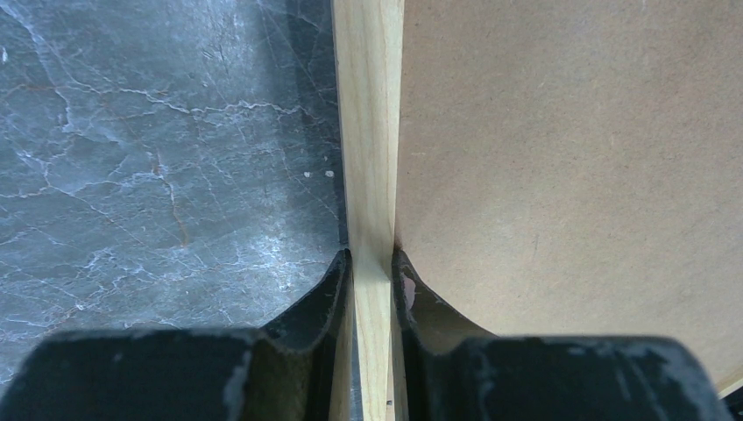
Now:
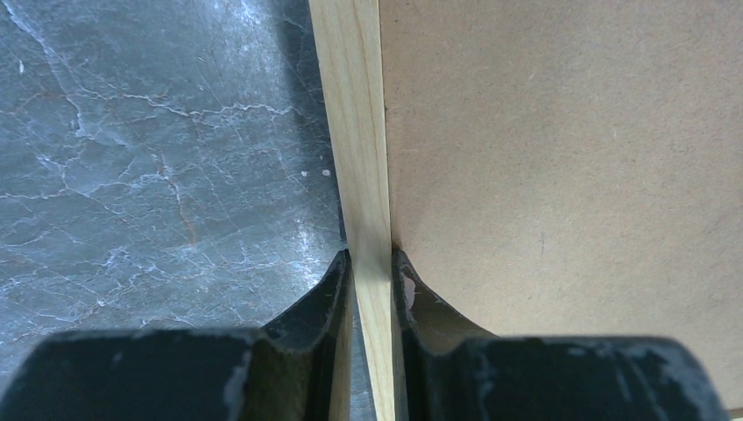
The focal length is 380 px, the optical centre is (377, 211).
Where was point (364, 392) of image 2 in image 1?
[351, 389]
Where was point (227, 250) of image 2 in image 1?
[221, 251]
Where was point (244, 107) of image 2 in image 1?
[249, 105]
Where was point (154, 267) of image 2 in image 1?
[141, 268]
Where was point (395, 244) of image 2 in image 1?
[396, 245]
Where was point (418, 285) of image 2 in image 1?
on the gripper
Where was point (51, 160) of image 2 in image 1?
[33, 156]
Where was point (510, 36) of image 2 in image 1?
[524, 44]
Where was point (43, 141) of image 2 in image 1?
[25, 136]
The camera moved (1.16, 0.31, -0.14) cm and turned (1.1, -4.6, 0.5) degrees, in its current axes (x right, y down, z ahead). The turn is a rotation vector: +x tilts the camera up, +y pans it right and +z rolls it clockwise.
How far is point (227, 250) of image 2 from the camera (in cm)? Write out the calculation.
Match in image 1: (221, 251)
Lens distortion: small
Corrected for the turn = (221, 251) rotated by (-1.1, 4.6, -0.5) degrees = (256, 258)
Parallax in x = 256 - 227 = 29 px
Pixels from centre = 256 - 377 = -121 px
Depth = (focal length * move right - pixels from centre * move ahead) / parallax = (380 * 1.16 - (-121) * (-0.14)) / 29 = (440.8 - 16.94) / 29 = 423.86 / 29 = 14.6 cm
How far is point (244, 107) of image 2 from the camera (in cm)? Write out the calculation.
Match in image 1: (249, 105)
Lens distortion: small
Corrected for the turn = (249, 105) rotated by (-1.1, 4.6, -0.5) degrees = (282, 116)
Parallax in x = 282 - 244 = 38 px
Pixels from centre = 282 - 377 = -95 px
Depth = (focal length * move right - pixels from centre * move ahead) / parallax = (380 * 1.16 - (-95) * (-0.14)) / 38 = (440.8 - 13.3) / 38 = 427.5 / 38 = 11.2 cm
